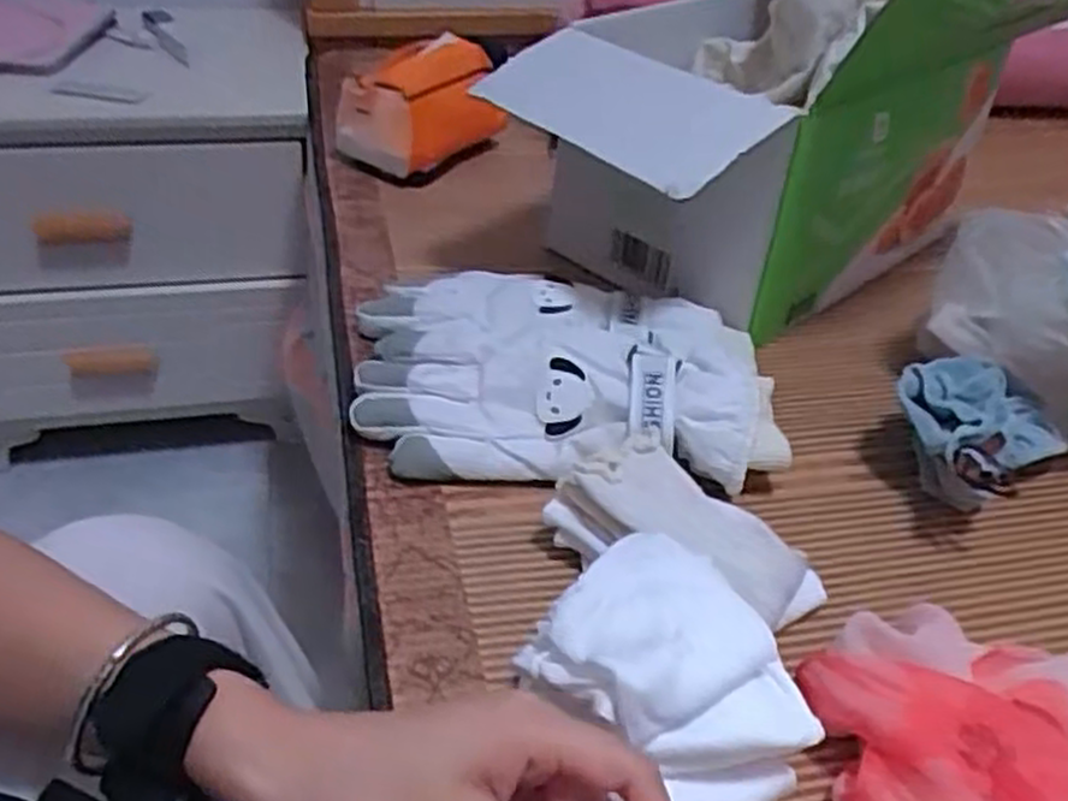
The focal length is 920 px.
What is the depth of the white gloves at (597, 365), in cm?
59.2
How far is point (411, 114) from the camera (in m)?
0.83
